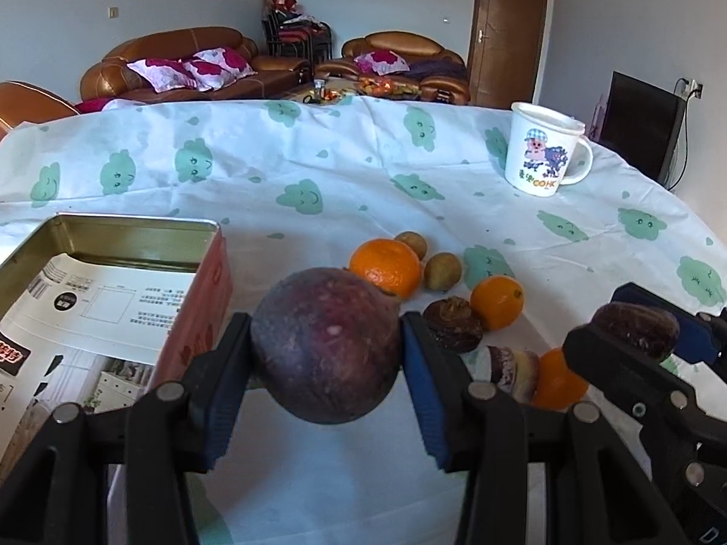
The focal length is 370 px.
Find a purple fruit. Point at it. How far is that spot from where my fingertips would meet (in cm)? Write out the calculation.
Where the fingertips would meet: pixel (326, 323), depth ≈ 13.1 cm
Purple fruit: pixel (325, 333), depth ≈ 9.3 cm
Forward = object depth - fingertip depth = 9.3 - 13.1 = -3.8 cm
Right of the fingertips ≈ 0.0 cm
Down from the fingertips ≈ -0.8 cm
Straight-line distance = √(forward² + right² + down²) = √((-3.8)² + 0.0² + (-0.8)²) = 3.9 cm
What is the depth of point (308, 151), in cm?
41.7
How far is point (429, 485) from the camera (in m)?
0.13
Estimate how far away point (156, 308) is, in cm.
21.5
